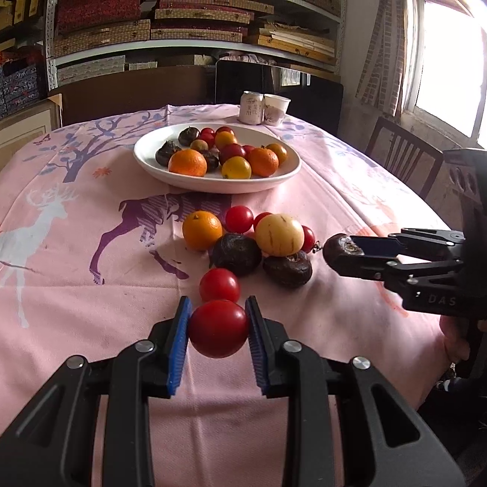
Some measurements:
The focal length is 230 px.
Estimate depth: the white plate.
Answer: I'd say 0.246 meters.
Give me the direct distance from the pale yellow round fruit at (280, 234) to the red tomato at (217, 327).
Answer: Around 0.103 meters, point to point.
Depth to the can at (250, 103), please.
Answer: Looks like 0.518 meters.
